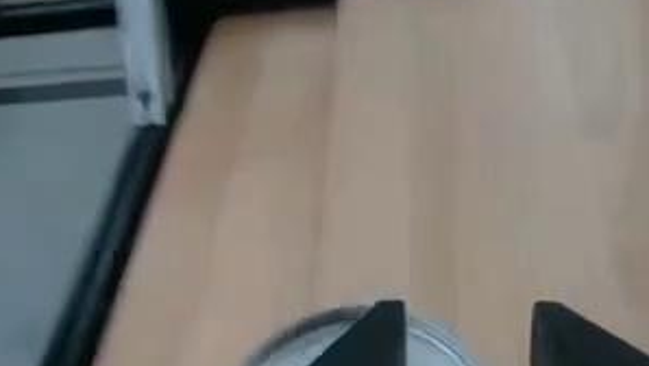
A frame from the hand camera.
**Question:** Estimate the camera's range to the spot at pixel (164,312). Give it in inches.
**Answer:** 14.6in

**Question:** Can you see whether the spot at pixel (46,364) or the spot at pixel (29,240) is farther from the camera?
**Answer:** The spot at pixel (29,240)

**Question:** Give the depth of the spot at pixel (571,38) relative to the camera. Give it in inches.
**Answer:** 14.3in

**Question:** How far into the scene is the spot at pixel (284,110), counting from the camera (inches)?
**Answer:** 17.7in

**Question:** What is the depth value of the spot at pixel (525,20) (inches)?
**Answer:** 14.9in

